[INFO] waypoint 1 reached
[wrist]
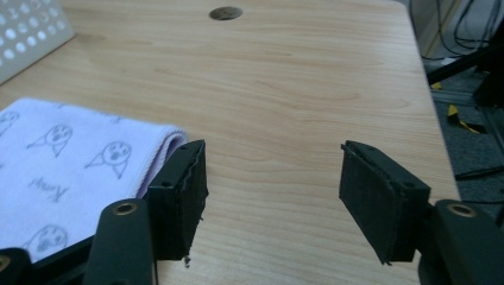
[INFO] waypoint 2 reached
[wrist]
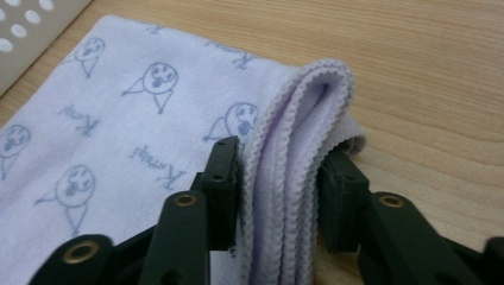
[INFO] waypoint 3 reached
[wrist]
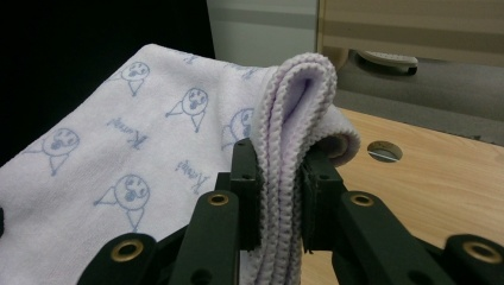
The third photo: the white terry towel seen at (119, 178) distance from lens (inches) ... 4.8
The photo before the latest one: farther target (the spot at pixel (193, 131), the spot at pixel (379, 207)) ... spot at pixel (193, 131)
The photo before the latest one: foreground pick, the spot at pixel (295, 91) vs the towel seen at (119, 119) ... spot at pixel (295, 91)
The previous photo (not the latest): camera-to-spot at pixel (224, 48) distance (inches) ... 4.5
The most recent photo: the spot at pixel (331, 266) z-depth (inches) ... 10.8
